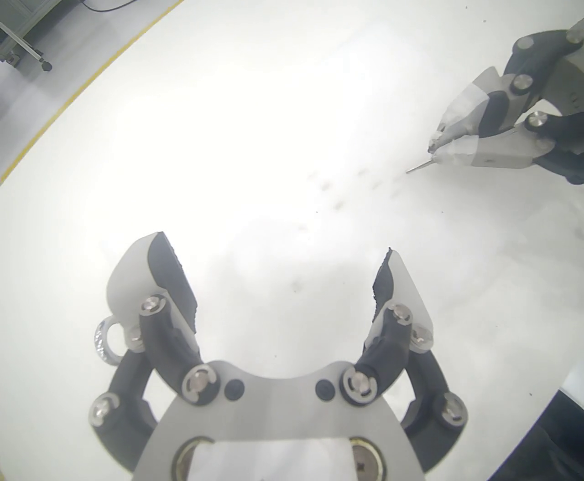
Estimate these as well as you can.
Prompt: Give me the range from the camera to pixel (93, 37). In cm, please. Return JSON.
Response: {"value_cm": 147.5}

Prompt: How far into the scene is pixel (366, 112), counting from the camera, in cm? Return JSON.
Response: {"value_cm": 35.2}

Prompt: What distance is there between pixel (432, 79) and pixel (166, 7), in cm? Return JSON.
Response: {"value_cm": 203.5}

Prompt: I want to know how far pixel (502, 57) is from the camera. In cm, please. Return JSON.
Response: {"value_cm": 33.9}

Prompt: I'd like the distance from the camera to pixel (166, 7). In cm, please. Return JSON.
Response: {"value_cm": 138.8}

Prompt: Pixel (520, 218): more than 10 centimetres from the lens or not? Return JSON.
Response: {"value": true}

